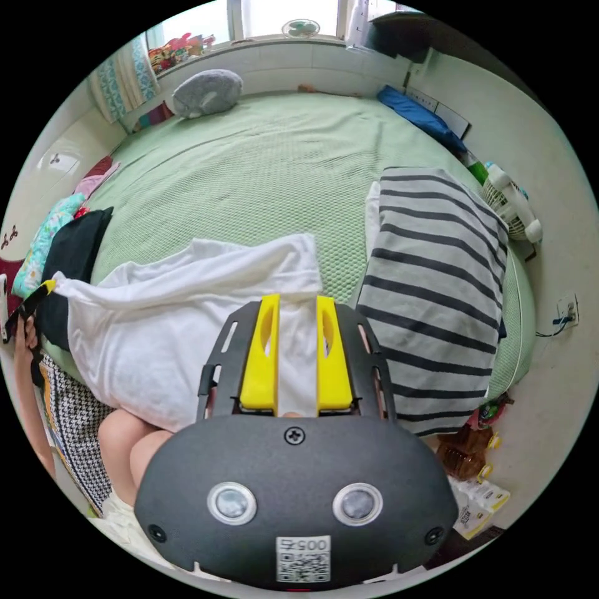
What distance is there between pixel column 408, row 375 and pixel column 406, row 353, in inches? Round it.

1 inch

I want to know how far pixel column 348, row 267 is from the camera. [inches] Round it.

10 inches

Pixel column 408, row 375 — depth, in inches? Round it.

7 inches

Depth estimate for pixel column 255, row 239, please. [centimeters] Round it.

26 centimeters

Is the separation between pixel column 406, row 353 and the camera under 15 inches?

yes

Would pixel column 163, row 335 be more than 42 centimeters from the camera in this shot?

no

